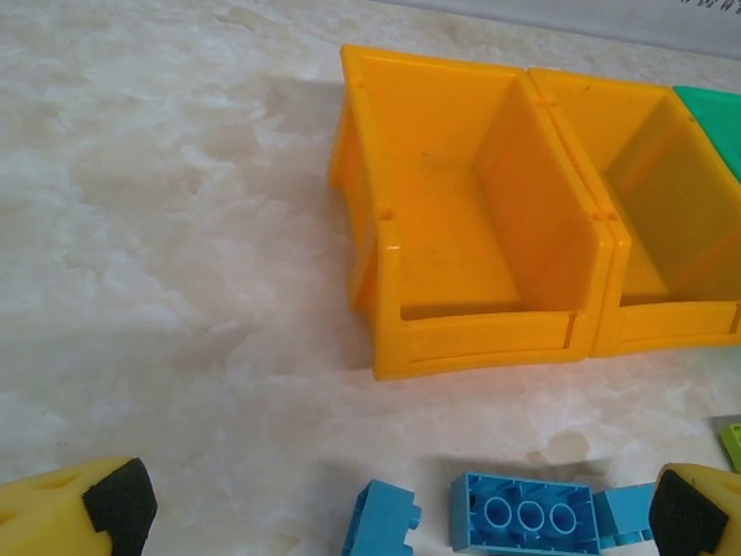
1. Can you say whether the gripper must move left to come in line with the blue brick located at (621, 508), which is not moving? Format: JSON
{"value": false}
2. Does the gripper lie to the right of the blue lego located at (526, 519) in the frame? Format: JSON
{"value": false}
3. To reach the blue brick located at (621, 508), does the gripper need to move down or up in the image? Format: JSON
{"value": "down"}
